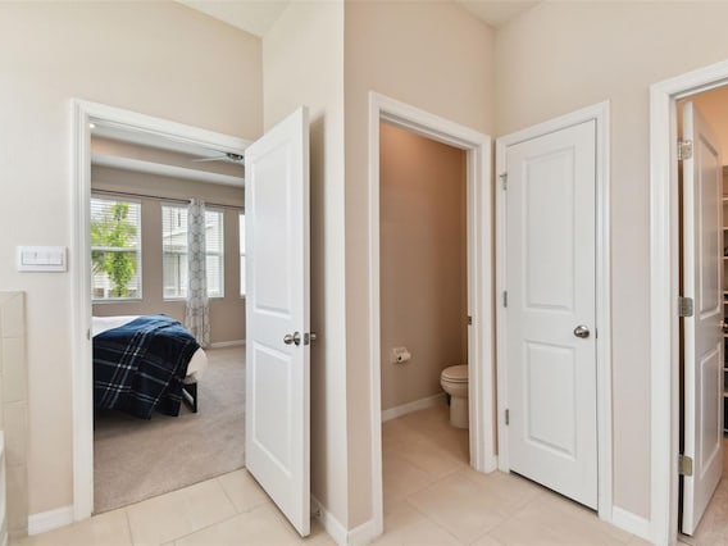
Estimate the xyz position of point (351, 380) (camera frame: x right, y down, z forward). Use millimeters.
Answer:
(-53, 486, 1761)

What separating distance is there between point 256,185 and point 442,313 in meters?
2.08

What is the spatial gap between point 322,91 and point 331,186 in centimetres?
48

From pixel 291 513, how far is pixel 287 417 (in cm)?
44

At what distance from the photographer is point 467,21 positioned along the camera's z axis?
2258mm

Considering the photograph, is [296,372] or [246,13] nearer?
[296,372]

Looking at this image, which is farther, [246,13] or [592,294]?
[246,13]

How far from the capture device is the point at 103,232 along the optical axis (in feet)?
17.9

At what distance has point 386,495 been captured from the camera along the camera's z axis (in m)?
2.12

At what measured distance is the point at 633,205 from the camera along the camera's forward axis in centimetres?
175

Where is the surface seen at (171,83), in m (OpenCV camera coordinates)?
(-1.07, -1.05, 2.19)

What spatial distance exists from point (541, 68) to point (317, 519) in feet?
8.73

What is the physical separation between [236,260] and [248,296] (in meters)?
4.29

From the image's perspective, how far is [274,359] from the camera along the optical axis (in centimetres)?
205

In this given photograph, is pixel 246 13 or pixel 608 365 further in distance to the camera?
pixel 246 13

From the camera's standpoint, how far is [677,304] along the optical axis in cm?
167

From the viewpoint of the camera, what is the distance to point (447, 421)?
3.13 metres

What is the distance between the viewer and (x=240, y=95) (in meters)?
2.43

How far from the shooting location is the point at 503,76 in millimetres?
2337

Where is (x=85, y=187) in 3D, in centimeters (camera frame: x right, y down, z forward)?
(-137, -42, 196)

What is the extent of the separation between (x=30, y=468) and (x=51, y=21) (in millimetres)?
2113
